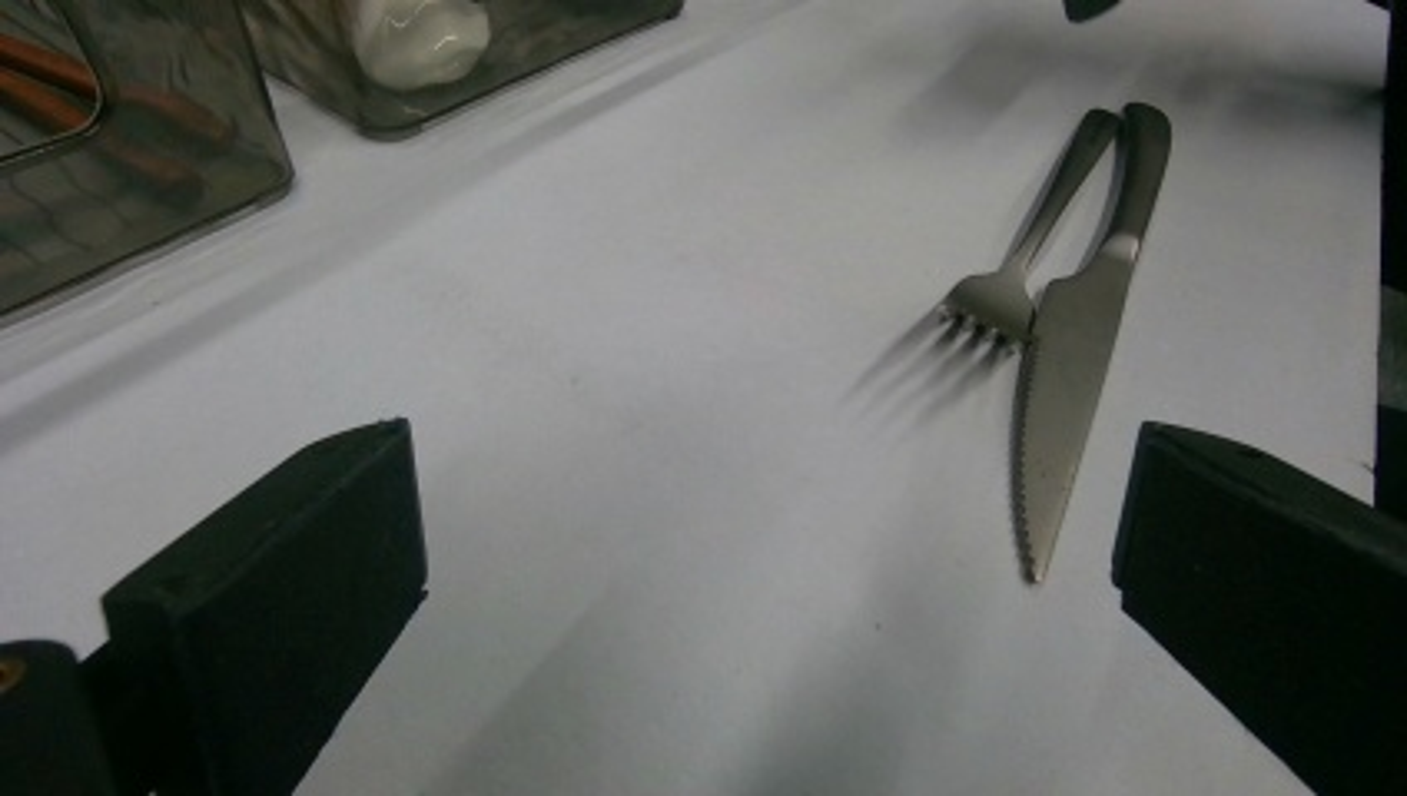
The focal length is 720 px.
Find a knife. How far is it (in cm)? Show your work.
Location: (1083, 306)
Endpoints: (1035, 327), (1112, 350)
Size in the image = √((1112 − 1035)² + (350 − 327)²) = 80 px
Physical size ≈ 2.0 cm
Depth = focal length × physical size ÷ size in the image = 720 × 2.0 ÷ 80 = 18.0 cm
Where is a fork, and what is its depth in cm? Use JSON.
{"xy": [990, 306], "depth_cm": 19.3}
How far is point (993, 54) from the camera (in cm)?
30.5
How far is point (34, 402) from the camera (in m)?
0.141
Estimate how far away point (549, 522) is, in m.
0.140
